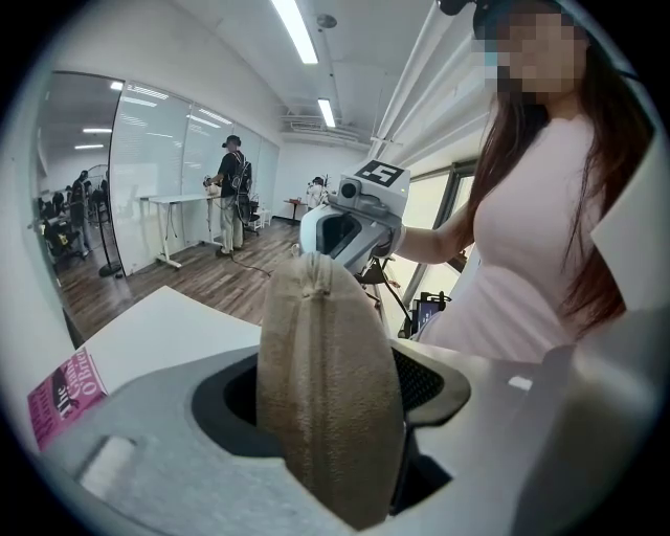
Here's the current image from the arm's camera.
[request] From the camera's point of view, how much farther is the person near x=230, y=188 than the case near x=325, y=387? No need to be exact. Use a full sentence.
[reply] The person near x=230, y=188 is more remote from the camera than the case near x=325, y=387 by 2.2 m.
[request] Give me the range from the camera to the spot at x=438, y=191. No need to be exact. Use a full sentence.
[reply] From the lens, the spot at x=438, y=191 is about 1.8 m away.
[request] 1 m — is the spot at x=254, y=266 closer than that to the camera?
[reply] no
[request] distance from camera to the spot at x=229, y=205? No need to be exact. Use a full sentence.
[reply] From where the picture was taken, the spot at x=229, y=205 is about 2.4 m away.
